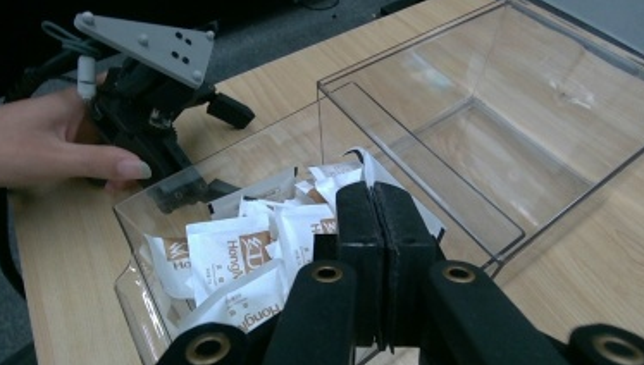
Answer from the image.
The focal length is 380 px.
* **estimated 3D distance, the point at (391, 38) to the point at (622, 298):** 352 millimetres.
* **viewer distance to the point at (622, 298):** 256 millimetres.
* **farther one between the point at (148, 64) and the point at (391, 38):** The point at (391, 38).
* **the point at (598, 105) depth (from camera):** 285 millimetres.
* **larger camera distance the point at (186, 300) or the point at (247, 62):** The point at (247, 62).
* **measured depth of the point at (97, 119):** 259 millimetres.
